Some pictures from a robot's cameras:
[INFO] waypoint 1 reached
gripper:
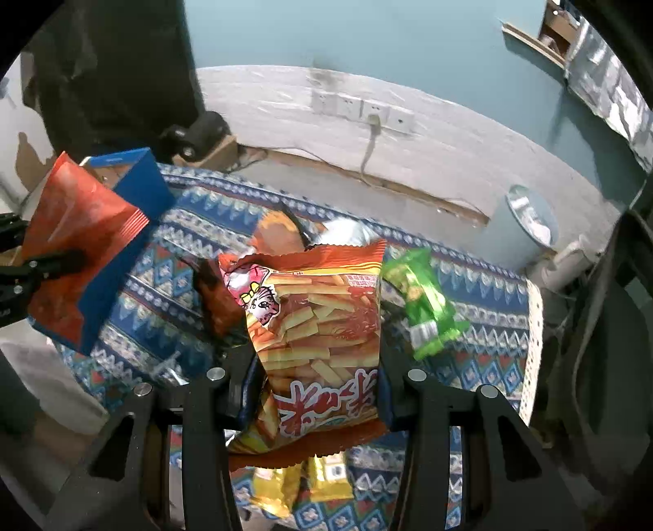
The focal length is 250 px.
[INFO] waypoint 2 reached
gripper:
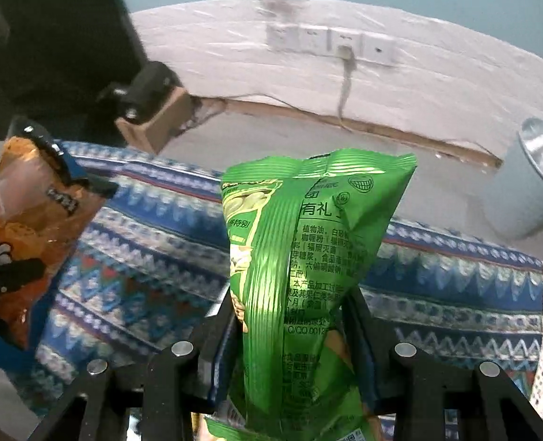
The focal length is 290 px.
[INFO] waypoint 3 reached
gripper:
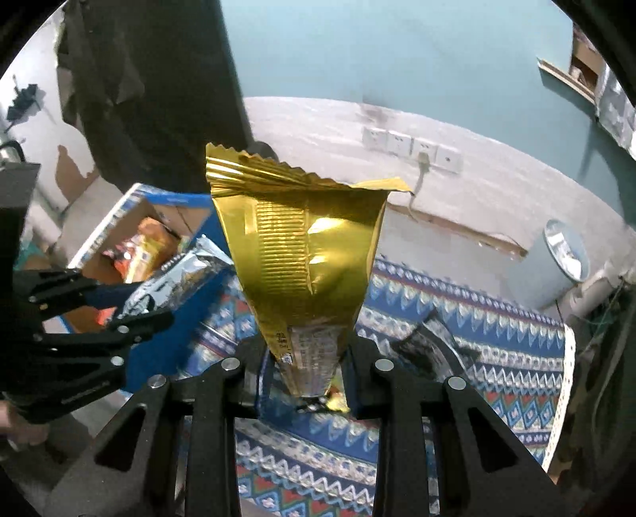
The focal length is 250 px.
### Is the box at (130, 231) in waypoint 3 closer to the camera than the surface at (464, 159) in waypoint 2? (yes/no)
Yes

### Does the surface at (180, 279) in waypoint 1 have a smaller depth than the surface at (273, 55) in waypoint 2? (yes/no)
Yes

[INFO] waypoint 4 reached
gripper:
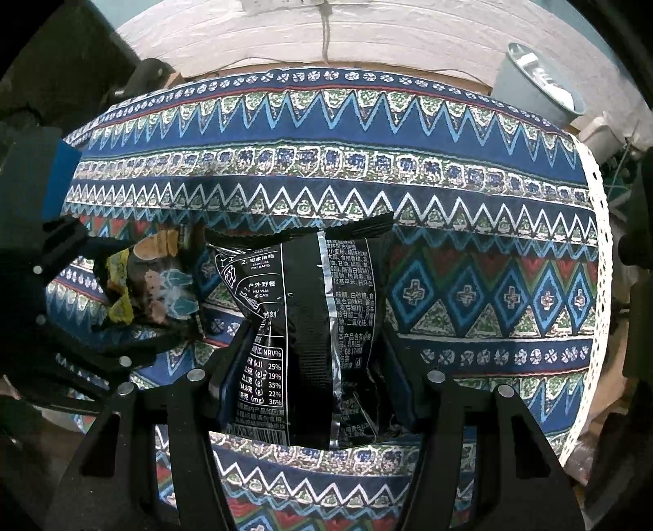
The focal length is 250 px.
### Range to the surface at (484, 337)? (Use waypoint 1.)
275 millimetres

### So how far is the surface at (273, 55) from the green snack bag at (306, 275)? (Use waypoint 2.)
825 millimetres

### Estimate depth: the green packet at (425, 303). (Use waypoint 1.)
261 millimetres

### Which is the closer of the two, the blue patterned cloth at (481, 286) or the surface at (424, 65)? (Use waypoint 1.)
The blue patterned cloth at (481, 286)

